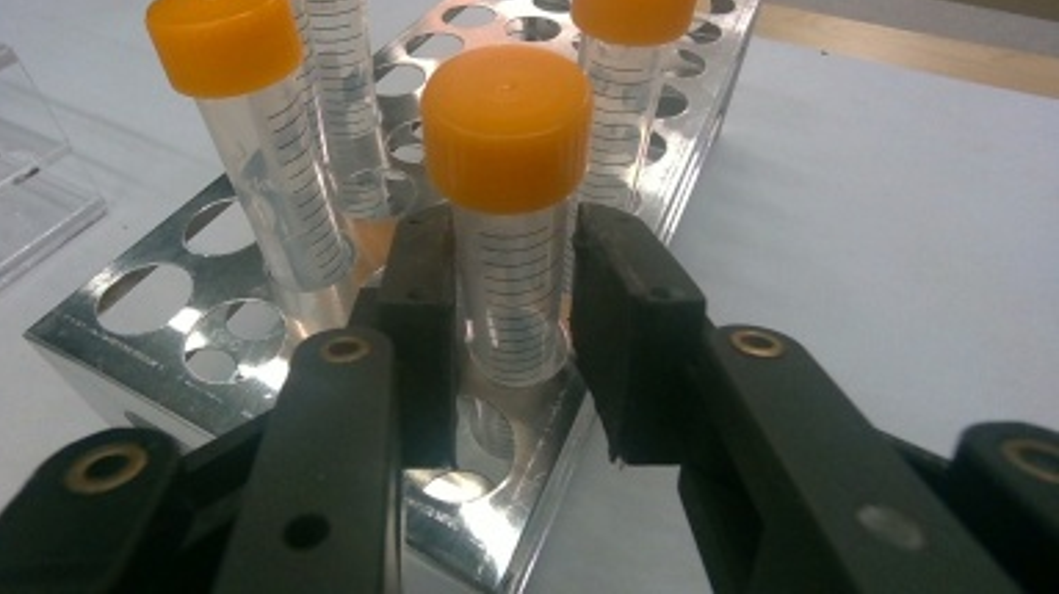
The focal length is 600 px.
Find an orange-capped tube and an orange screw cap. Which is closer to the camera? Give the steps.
Orange-capped tube: pixel (507, 92), depth ≈ 6.4 cm
Orange screw cap: pixel (222, 31), depth ≈ 8.6 cm
Compare the depths: 6.4 < 8.6
Answer: orange-capped tube
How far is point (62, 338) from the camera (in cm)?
11.4
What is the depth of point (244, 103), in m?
0.09
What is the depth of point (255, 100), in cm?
9.4
